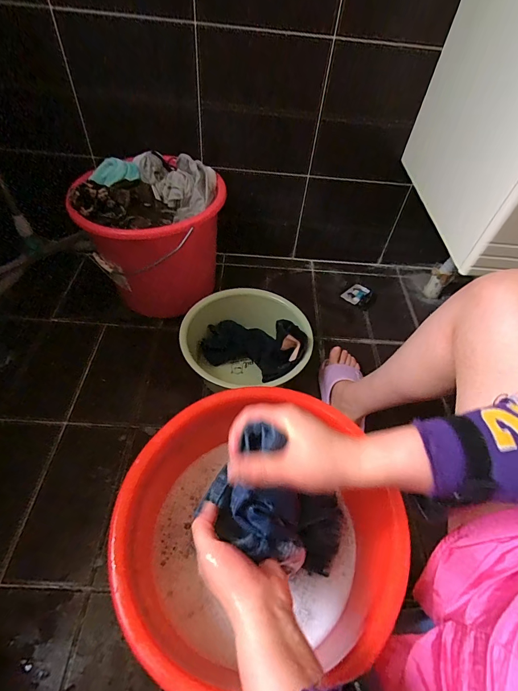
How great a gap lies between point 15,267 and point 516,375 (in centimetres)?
122.5

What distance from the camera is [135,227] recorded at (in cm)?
79.0

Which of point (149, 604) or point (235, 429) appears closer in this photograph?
point (235, 429)

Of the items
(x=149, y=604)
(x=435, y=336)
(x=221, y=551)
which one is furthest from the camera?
(x=435, y=336)

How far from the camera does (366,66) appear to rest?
2.571 feet

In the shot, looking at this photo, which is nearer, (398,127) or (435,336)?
(435,336)

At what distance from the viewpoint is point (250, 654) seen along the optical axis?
26.0 cm

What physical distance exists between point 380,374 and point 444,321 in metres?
0.177

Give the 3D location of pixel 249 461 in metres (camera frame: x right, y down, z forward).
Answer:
(-0.009, 0.103, 0.309)

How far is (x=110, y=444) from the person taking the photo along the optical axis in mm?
744

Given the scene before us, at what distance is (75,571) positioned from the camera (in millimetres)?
617

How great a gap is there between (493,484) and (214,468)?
400mm

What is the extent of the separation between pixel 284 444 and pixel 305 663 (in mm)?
158

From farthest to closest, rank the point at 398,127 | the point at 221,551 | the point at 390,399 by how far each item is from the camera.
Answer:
the point at 398,127 → the point at 390,399 → the point at 221,551

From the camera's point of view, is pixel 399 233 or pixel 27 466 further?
pixel 399 233

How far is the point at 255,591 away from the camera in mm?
287

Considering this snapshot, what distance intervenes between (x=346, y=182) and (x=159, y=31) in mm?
600

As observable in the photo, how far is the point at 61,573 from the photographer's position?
0.611 metres

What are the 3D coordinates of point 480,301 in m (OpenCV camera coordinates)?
(0.302, -0.059, 0.475)

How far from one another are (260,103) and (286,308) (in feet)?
1.837

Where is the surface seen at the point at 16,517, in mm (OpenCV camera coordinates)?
(-463, 328, 667)

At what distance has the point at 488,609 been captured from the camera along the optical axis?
0.325 m

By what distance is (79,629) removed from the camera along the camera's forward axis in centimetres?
56.3
